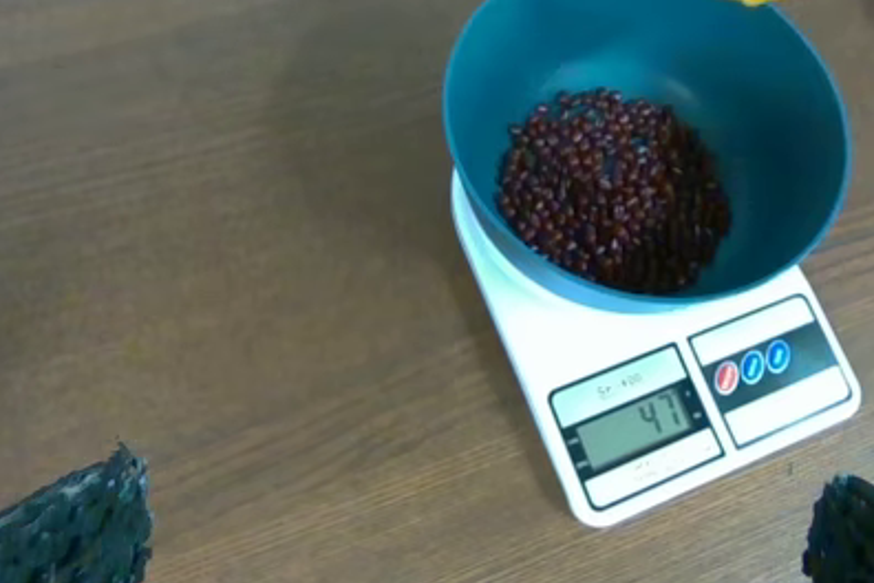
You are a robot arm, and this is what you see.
how much to nudge the hand left or right for the display at (x=636, y=418)
(in cm) Roughly is fine.

right: 7

What advance is still needed to bring the fingertips level with the display at (x=636, y=418)? (in cm) Roughly is fine.

19

